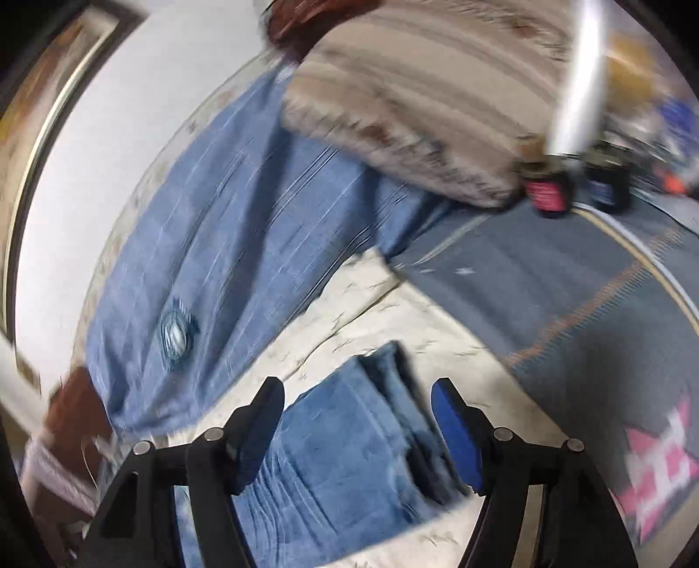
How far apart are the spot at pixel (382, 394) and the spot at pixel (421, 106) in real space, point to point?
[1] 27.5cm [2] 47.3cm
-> 1
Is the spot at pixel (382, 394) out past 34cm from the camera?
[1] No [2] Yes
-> 1
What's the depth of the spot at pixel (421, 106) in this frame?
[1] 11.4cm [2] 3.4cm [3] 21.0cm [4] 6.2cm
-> 3
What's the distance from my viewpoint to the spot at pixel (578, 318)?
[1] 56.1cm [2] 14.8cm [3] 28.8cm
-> 2
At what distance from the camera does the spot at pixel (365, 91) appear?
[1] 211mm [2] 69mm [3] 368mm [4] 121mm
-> 1
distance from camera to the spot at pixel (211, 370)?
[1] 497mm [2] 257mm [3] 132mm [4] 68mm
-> 1
